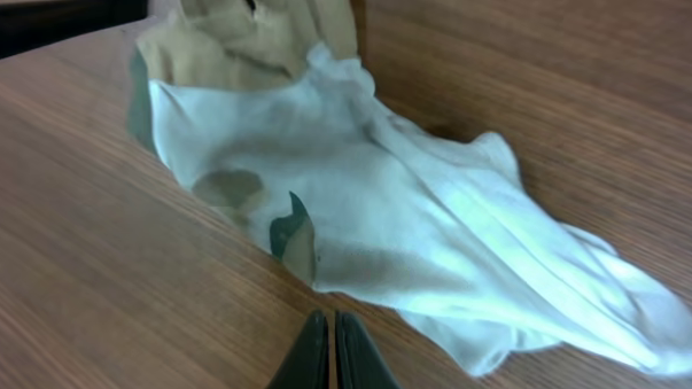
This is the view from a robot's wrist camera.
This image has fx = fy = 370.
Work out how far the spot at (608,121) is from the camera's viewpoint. 0.174 meters
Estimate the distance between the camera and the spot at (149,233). 0.236 meters
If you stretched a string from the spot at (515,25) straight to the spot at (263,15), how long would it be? 0.136 meters
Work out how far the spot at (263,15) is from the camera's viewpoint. 0.210 meters
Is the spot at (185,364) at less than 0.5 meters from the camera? yes
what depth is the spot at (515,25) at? 0.186 meters
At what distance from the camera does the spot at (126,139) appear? 0.244 meters
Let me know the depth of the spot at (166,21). 0.234 meters
